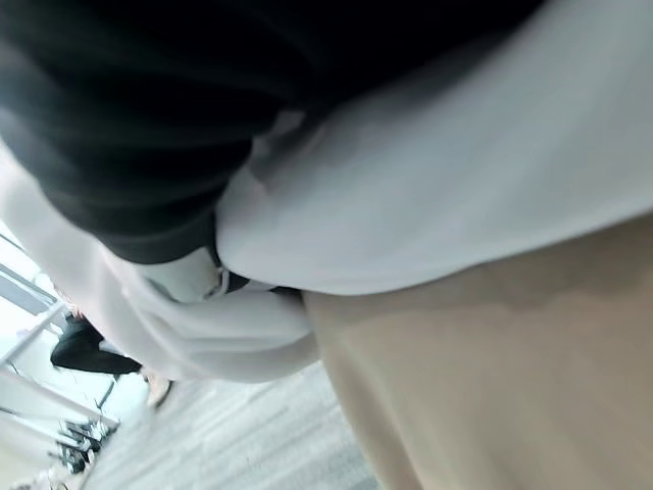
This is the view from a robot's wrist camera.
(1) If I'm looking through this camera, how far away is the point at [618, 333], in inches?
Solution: The depth is 4.3 in.
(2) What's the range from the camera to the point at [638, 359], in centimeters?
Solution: Around 10.6 cm.
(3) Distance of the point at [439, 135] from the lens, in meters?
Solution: Depth: 0.102 m.
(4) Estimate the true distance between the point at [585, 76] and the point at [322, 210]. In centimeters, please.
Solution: Best guess: 8.0 cm.
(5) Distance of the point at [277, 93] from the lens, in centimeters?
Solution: Around 7.1 cm.
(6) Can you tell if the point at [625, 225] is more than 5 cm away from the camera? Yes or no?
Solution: yes
